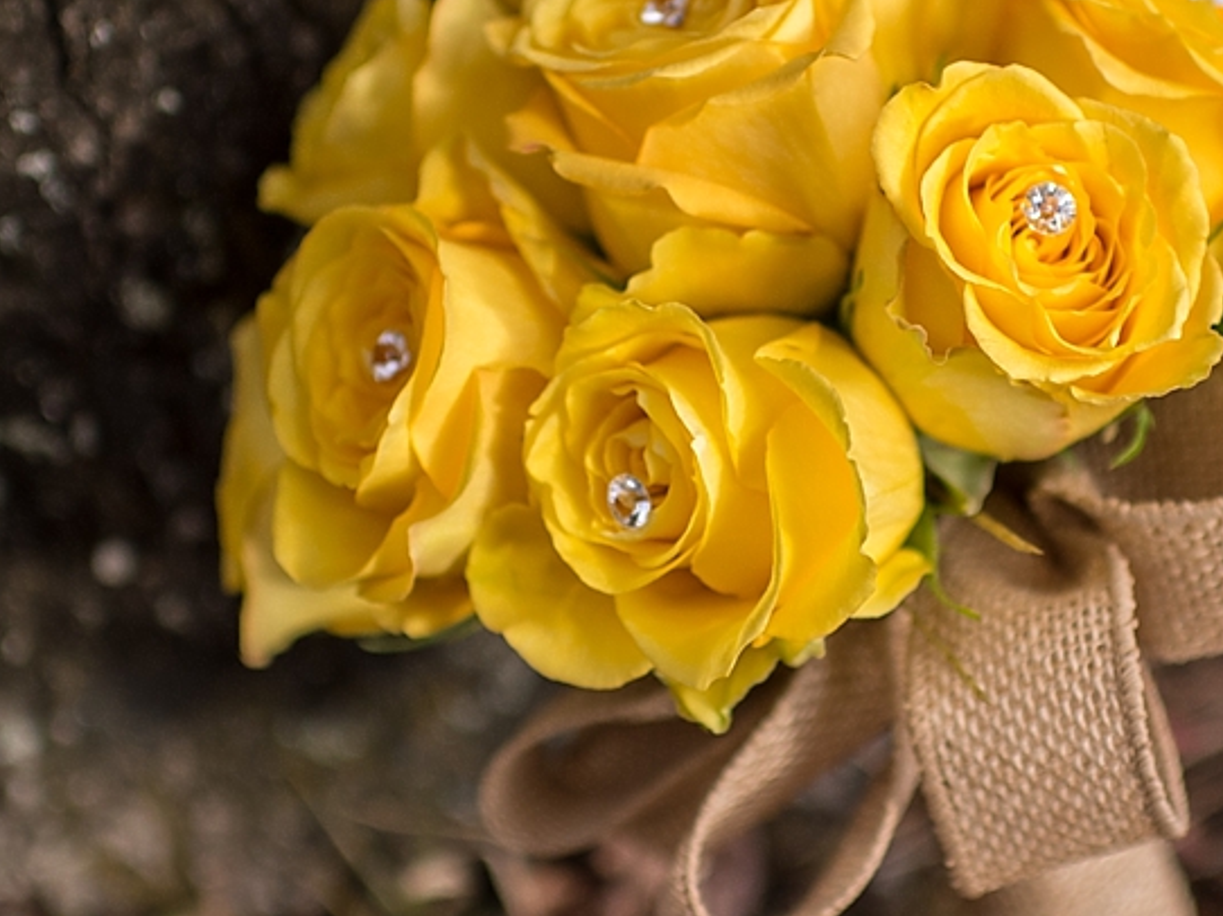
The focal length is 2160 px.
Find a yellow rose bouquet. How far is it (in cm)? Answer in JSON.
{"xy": [881, 359], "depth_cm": 31.6}
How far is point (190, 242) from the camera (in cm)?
39.2
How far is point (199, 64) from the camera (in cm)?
37.9
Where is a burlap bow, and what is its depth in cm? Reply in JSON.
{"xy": [1036, 716], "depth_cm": 32.7}
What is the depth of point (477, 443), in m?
0.315
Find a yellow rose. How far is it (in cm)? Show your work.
Location: (386, 411)
Opposite edges: (265, 659), (490, 174)
Size in the image = sqrt((490 - 265)^2 + (659 - 174)^2) = 535 px
Real size ≈ 8.1 cm
Distance from the camera = focal length * real size / size in the image = 2160 * 8.1 / 535 = 32.7 cm
